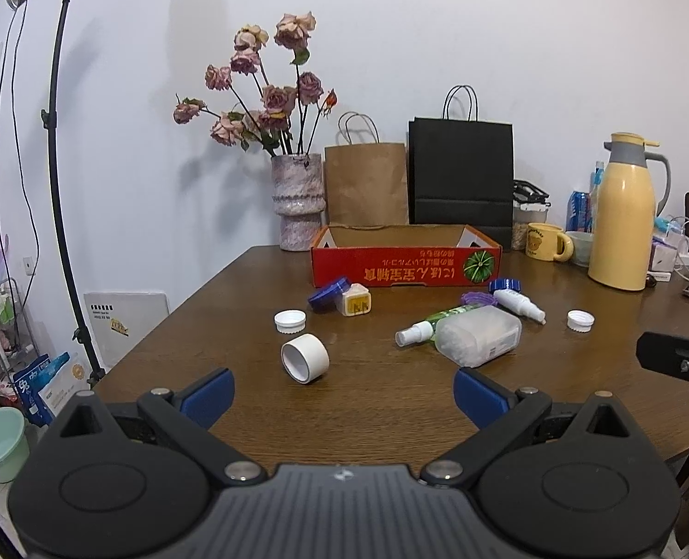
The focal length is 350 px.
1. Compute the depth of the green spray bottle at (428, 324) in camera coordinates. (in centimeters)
38.7 centimeters
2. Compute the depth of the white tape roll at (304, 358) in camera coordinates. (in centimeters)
31.2 centimeters
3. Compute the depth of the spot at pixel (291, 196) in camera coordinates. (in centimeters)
79.2 centimeters
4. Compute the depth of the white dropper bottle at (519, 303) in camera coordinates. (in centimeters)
44.4 centimeters
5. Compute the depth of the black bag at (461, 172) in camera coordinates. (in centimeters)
76.4 centimeters
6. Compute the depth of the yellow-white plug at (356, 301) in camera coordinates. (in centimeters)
47.2 centimeters
